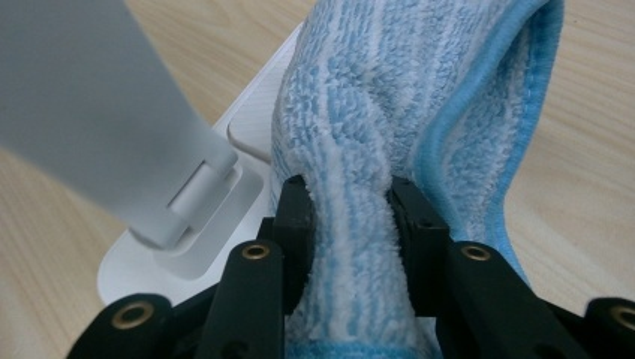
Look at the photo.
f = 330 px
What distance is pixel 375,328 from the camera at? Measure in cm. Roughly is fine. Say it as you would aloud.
Six centimetres
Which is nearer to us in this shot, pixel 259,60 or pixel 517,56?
Pixel 517,56
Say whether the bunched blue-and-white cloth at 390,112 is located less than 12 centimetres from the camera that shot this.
Yes
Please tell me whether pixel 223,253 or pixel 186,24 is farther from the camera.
Pixel 186,24
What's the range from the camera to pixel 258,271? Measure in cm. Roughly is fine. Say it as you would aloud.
Six centimetres
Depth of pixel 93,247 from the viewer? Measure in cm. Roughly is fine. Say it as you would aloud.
Fourteen centimetres
